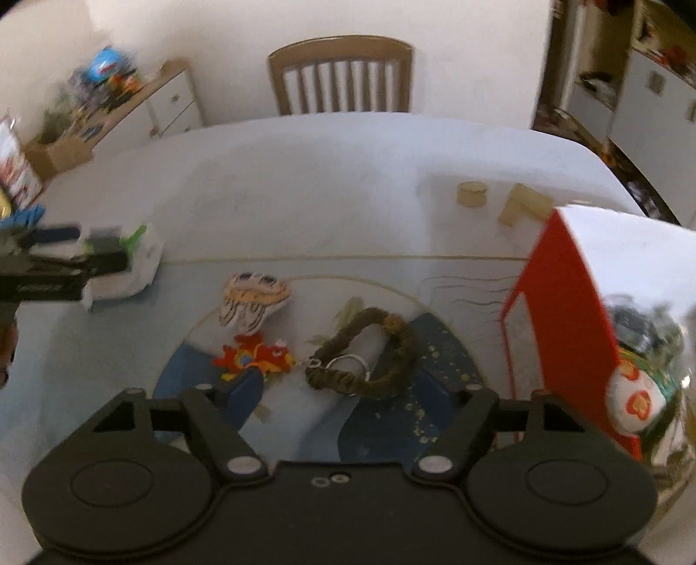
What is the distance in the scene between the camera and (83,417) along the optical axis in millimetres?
199

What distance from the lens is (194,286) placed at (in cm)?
27.0

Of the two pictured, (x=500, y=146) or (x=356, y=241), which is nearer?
(x=356, y=241)

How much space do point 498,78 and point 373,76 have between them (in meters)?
0.465

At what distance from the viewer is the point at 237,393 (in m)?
0.109

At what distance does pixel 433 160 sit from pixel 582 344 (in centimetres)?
30.0

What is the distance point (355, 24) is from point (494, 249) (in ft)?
3.214

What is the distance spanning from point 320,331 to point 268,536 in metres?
0.198

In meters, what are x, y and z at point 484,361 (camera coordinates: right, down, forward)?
(0.101, 0.045, 0.211)

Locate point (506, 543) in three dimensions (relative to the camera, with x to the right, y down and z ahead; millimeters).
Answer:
(25, 38, 34)

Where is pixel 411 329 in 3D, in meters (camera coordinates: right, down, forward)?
(0.048, 0.022, 0.220)

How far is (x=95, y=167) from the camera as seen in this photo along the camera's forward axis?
47.1 cm

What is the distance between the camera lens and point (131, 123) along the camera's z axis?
63.8 centimetres

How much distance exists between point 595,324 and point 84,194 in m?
0.669

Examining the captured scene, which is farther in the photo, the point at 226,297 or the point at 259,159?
the point at 259,159

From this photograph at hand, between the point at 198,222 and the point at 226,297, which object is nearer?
the point at 226,297

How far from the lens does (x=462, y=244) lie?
0.898ft

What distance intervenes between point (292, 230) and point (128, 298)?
0.581 feet

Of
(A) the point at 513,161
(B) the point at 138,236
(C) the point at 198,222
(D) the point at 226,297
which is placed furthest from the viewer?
(A) the point at 513,161

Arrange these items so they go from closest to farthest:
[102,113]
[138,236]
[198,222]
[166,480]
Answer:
1. [166,480]
2. [138,236]
3. [198,222]
4. [102,113]

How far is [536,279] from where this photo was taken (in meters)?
0.165

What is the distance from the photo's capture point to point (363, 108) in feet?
3.244

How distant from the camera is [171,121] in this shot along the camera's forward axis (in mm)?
831
